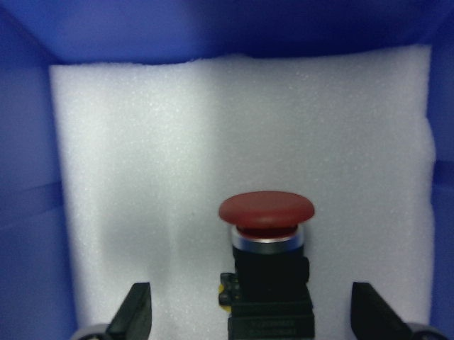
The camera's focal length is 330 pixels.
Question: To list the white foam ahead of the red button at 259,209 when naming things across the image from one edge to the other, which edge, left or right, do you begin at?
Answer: left

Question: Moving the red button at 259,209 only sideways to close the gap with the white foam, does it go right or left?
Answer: left

